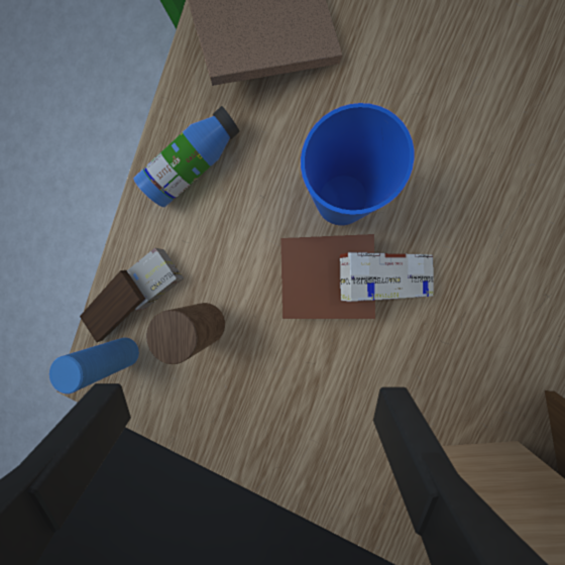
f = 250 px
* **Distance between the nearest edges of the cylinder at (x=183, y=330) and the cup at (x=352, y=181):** 0.15 m
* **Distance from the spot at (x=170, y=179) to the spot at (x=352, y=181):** 0.20 m
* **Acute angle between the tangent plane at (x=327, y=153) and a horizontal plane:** 82°
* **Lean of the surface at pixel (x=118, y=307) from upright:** 77°
